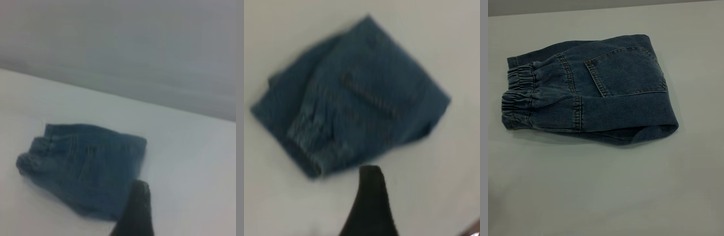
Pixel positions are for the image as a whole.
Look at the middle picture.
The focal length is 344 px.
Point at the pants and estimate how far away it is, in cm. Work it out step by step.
Location: (354, 98)
Edge pixels: (291, 157), (407, 54)
Size in the image = sqrt((407 - 291)**2 + (157 - 54)**2) = 155 px
True size ~ 26.3 cm
Depth = focal length * true size / size in the image = 344 * 26.3 / 155 = 58.4 cm
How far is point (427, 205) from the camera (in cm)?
56.1
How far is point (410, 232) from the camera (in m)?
0.546
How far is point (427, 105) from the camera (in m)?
0.560
